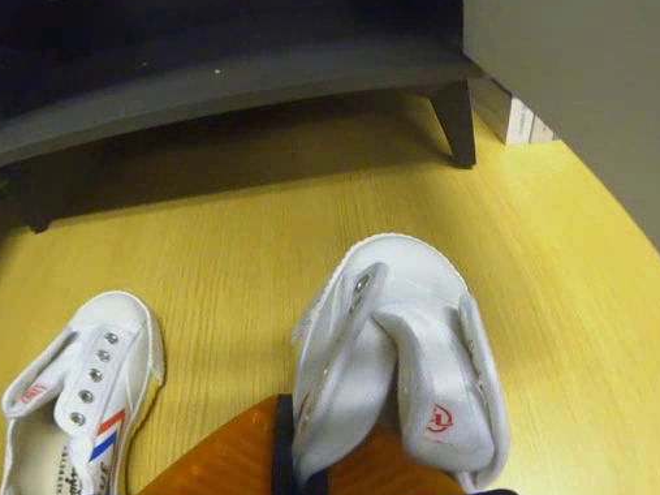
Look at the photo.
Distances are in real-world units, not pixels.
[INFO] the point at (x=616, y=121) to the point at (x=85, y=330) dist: 332 mm
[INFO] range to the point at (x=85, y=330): 236 mm
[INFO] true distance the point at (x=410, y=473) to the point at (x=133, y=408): 186 mm
